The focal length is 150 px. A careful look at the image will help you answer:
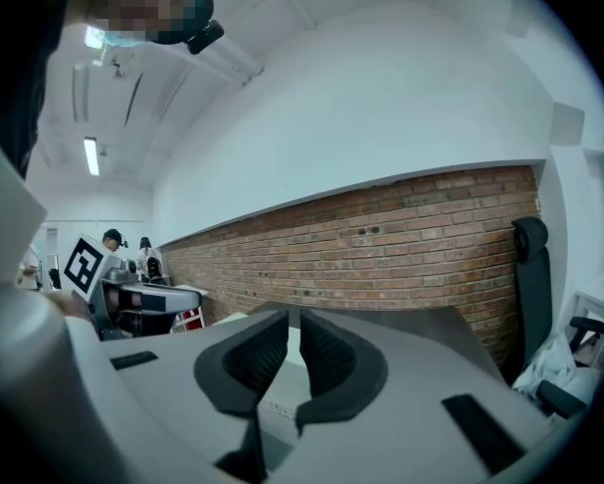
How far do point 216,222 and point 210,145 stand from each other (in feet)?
2.869

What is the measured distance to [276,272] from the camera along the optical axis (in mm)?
1091

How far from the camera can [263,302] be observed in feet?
3.864

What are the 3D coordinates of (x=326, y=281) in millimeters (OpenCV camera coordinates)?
(153, 242, 905)

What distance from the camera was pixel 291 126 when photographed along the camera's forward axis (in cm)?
79.9

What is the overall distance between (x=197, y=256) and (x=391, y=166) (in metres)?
2.182

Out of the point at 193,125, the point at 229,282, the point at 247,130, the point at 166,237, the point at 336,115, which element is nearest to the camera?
the point at 336,115

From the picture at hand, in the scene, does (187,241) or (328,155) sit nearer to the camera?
(328,155)

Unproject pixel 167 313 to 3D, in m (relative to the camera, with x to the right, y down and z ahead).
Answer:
(-0.159, 0.087, 0.133)

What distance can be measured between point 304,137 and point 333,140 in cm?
18.3

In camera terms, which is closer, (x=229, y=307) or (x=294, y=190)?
(x=294, y=190)

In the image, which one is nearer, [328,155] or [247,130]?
[328,155]

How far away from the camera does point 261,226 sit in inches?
44.69

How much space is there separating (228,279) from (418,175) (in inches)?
65.89

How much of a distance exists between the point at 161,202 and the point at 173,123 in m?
1.563

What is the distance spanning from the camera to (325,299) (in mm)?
914

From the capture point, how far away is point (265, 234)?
1.121 metres

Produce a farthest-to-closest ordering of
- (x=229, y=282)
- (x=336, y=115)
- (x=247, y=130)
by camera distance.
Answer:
(x=229, y=282)
(x=247, y=130)
(x=336, y=115)

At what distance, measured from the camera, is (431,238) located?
24.45 inches

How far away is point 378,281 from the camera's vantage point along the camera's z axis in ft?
2.493

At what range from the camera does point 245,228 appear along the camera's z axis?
1228 millimetres

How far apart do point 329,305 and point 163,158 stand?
396.7cm

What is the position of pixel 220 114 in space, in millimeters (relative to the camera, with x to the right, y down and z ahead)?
(-882, -1390, 1188)
